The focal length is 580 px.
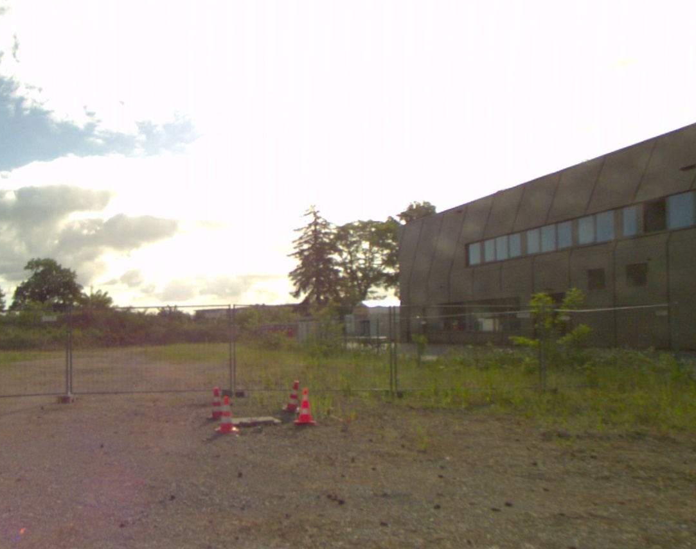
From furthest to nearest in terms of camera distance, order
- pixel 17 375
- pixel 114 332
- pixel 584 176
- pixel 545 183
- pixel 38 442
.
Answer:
pixel 114 332, pixel 545 183, pixel 584 176, pixel 17 375, pixel 38 442

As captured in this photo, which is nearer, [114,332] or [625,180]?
[625,180]

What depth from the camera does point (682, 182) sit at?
32.8 m

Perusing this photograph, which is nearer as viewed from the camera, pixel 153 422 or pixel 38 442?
pixel 38 442

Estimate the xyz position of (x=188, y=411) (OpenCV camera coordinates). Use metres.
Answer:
(-3.09, 2.63, 10.81)

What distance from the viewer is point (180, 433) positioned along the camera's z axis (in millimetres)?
8453

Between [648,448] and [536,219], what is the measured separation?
3242 centimetres

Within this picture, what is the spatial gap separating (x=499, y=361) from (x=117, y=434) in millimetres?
14700

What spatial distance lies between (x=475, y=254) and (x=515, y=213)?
5895 mm

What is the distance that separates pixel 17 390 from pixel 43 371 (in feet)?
25.0

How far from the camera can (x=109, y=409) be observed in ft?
34.7

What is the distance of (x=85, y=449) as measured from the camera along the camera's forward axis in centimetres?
723

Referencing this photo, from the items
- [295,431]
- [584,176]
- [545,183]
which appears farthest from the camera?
[545,183]

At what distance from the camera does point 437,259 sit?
49442mm

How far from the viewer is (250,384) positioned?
16.5 metres

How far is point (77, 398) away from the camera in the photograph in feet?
36.7

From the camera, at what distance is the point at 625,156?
35.4m

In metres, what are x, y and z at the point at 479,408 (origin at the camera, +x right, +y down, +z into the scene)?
(2.15, 2.51, 11.90)

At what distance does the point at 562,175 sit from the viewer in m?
38.9

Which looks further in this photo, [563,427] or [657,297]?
[657,297]

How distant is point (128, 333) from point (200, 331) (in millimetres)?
11353

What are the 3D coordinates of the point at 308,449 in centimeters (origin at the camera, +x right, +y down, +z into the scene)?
(-59, 233, 782)

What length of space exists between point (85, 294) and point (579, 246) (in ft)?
187
